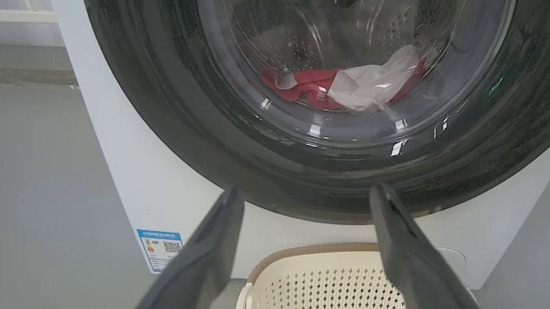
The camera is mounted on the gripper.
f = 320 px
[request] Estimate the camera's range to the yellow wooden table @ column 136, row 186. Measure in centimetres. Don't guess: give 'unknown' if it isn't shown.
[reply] unknown
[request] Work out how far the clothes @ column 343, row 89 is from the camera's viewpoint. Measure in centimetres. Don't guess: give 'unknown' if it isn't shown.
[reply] 41.1 cm
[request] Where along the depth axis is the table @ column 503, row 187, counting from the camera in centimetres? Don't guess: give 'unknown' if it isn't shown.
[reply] unknown
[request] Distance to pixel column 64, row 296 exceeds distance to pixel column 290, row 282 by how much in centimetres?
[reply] 8.3 cm
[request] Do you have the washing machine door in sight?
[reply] yep
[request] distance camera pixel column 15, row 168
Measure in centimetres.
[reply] 86.1 cm
